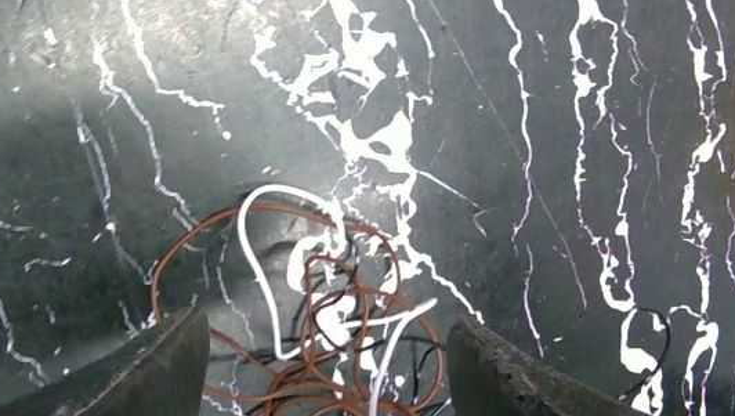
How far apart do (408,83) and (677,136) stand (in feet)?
0.453

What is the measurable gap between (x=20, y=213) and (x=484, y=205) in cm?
16.7

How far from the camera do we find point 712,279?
12.06 inches

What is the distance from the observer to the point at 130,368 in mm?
97

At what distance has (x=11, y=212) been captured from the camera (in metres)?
0.175

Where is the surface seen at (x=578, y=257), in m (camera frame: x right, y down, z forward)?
(0.092, 0.022, 0.268)

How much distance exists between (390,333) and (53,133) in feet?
0.460

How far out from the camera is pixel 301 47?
203 mm

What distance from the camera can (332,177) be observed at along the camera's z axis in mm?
215

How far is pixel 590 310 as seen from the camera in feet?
0.908

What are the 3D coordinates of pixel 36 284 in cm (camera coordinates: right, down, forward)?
(-10.5, 2.4, 18.1)

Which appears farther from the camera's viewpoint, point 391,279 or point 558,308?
point 558,308

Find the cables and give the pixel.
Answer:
[323, 386]

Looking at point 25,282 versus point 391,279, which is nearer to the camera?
point 25,282

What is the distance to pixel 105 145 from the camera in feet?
0.600

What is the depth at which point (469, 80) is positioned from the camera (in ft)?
0.757

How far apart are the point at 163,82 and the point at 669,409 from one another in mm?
292

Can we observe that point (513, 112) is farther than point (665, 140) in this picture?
No
